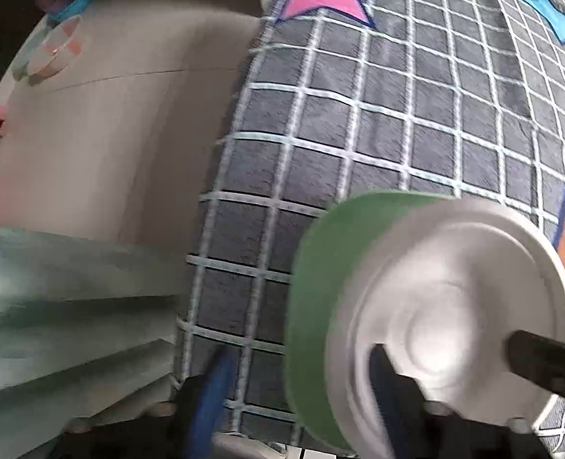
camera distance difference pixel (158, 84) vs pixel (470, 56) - 66.8 cm
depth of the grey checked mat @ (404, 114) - 23.0 cm
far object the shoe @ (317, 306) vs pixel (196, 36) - not in view
